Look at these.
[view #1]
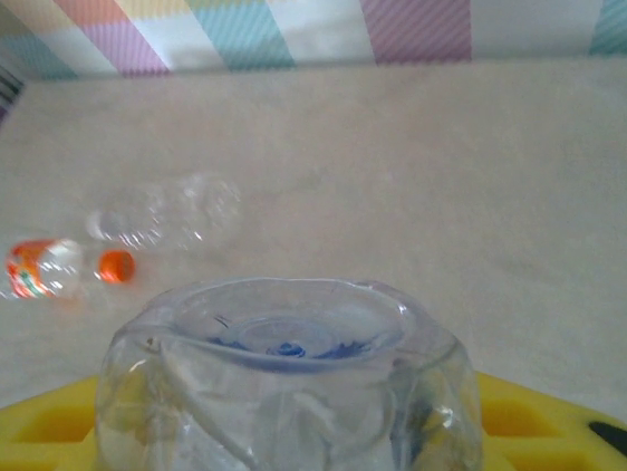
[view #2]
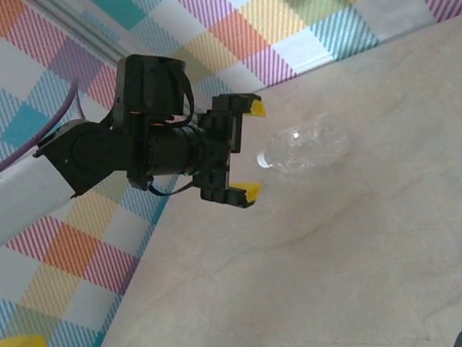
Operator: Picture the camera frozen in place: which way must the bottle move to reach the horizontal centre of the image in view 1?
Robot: right
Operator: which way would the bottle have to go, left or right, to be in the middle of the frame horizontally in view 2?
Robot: left
